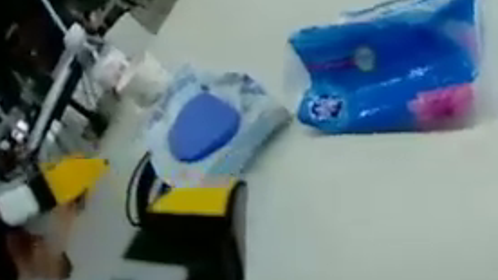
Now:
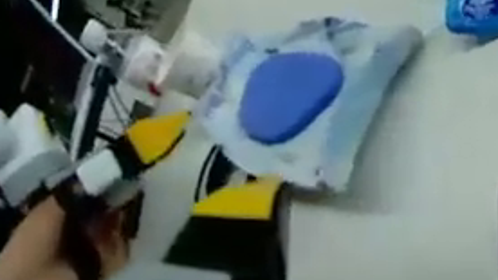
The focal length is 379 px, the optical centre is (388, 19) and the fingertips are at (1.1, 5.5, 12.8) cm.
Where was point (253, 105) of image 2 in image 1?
[179, 128]
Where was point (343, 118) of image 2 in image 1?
[226, 160]
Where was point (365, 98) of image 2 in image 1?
[242, 151]
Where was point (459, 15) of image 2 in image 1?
[308, 111]
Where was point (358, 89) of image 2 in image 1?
[240, 142]
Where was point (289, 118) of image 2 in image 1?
[196, 147]
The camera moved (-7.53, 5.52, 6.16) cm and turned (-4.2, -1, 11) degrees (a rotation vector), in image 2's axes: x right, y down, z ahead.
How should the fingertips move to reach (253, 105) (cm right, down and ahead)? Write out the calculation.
In image 1: (179, 128)
Lens distortion: too large to triangulate
Estimated depth ≈ 27.8 cm
Right of the camera ≈ -10.6 cm
Down from the camera ≈ 6.7 cm
Offset = (right, down, depth) − fingertips = (-10.6, 6.7, 27.8) − (1.1, 5.5, 12.8) = (-11.7, 1.2, 15.0) cm
If I closed now, would that point be between the fingertips? no
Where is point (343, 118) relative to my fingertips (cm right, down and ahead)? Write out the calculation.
In image 1: (226, 160)
Lens distortion: too large to triangulate
Estimated depth ≈ 19.8 cm
Right of the camera = (x − centre x) × depth / focal length = (343 − 388) × 19.8 / 379 = -2.4 cm
Down from the camera = (y − centre y) × depth / focal length = (118 − 19) × 19.8 / 379 = 5.2 cm
Offset = (right, down, depth) − fingertips = (-2.4, 5.2, 19.8) − (1.1, 5.5, 12.8) = (-3.5, -0.3, 7.0) cm
If I closed now, would that point be between the fingertips? no
